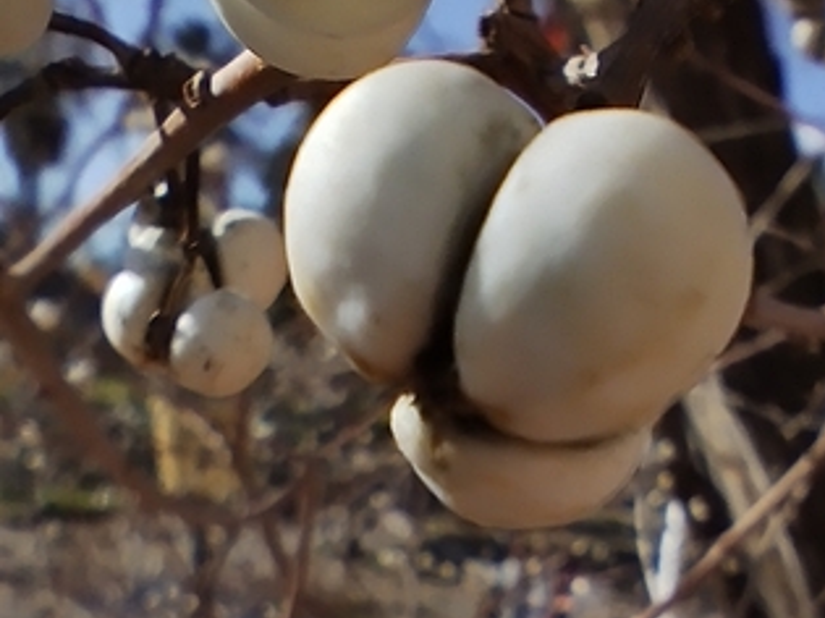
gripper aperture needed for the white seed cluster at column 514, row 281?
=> Looks like 0.5 inches.
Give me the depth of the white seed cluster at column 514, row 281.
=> Maybe 1.9 inches.
